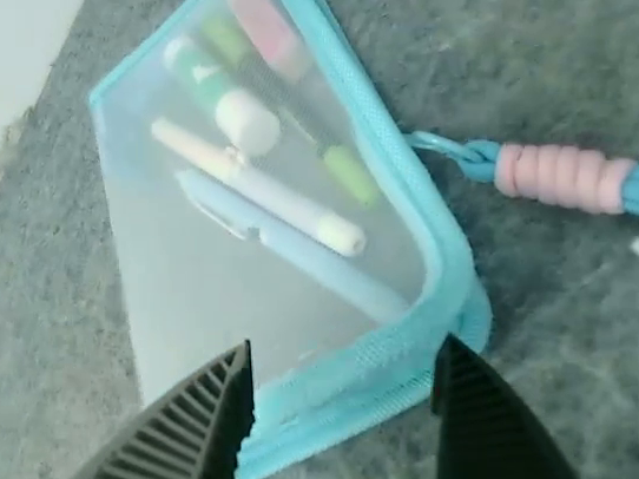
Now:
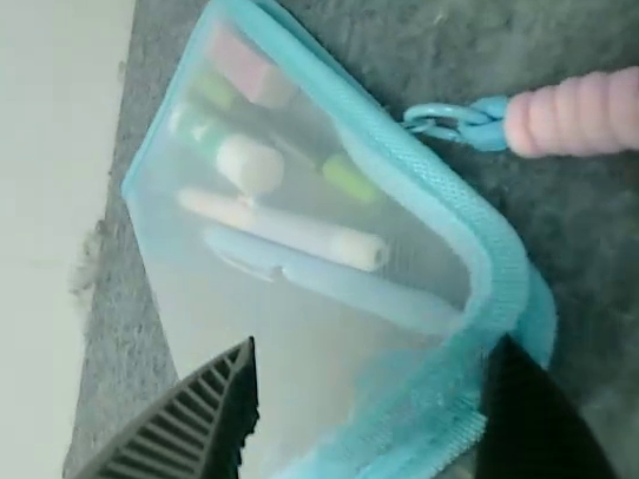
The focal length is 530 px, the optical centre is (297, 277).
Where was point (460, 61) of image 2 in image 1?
[452, 89]
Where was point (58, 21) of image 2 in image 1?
out of view
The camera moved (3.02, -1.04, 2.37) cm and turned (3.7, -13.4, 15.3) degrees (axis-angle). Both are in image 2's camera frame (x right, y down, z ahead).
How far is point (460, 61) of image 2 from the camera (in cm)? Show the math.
Same point in image 1: (452, 89)
Lens distortion: small
With the camera's turn undone = (452, 89) rotated by (-3.7, 13.4, -15.3) degrees = (535, 58)
Shift in x = 535 - 460 = 75 px
Pixels from centre = 535 - 297 = 238 px
Depth = (focal length × move right - pixels from centre × move ahead) / shift = (530 × 3.02 - 238 × 2.37) / 75 = (1600.6 - 564.06) / 75 = 1036.54 / 75 = 13.8 cm
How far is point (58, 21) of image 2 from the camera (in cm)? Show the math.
Same point in image 1: out of view, so can't triangulate
Depth ≈ 38.4 cm
